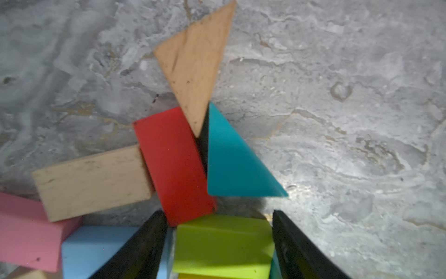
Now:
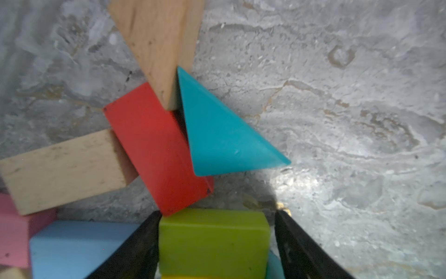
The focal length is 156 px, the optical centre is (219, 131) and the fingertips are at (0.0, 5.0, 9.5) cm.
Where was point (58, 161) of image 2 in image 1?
[90, 174]
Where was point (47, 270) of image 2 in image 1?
[75, 272]
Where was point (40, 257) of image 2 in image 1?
[70, 260]
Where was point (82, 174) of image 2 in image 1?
[111, 186]
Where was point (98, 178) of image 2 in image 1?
[125, 190]
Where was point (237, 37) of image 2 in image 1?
[253, 70]
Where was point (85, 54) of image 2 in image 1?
[117, 77]
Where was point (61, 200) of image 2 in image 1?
[90, 209]
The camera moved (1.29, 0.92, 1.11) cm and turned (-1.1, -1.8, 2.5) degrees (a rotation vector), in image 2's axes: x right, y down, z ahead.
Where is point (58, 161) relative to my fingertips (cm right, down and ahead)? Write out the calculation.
Match in image 1: (90, 174)
Lens distortion: small
With the camera's turn undone = (90, 174) rotated by (1.1, 1.8, -2.5) degrees = (101, 175)
Shift in x = 101 - 58 = 43 px
Pixels from centre = 101 - 219 = -118 px
Depth = (focal length * move right - pixels from centre * move ahead) / shift = (156 * 1.29 - (-118) * 1.11) / 43 = (201.24 - (-130.98)) / 43 = 332.22 / 43 = 7.7 cm
Right of the camera = (x - centre x) * depth / focal length = (58 - 219) * 7.7 / 156 = -7.9 cm
Down from the camera = (y - centre y) * depth / focal length = (161 - 131) * 7.7 / 156 = 1.5 cm
From the fingertips = (right, down, depth) - fingertips = (-7.9, 1.5, 7.7) - (0.0, 5.0, 9.5) = (-7.9, -3.5, -1.8) cm
Between the fingers? no
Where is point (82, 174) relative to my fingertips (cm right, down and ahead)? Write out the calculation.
Match in image 1: (111, 186)
Lens distortion: small
With the camera's turn undone = (111, 186) rotated by (1.1, 1.8, -2.5) degrees = (121, 186)
Shift in x = 121 - 82 = 39 px
Pixels from centre = 121 - 219 = -98 px
Depth = (focal length * move right - pixels from centre * move ahead) / shift = (156 * 1.29 - (-98) * 1.11) / 39 = (201.24 - (-108.78)) / 39 = 310.02 / 39 = 7.9 cm
Right of the camera = (x - centre x) * depth / focal length = (82 - 219) * 7.9 / 156 = -6.9 cm
Down from the camera = (y - centre y) * depth / focal length = (174 - 131) * 7.9 / 156 = 2.2 cm
From the fingertips = (right, down, depth) - fingertips = (-6.9, 2.2, 7.9) - (0.0, 5.0, 9.5) = (-6.9, -2.8, -1.6) cm
Between the fingers? no
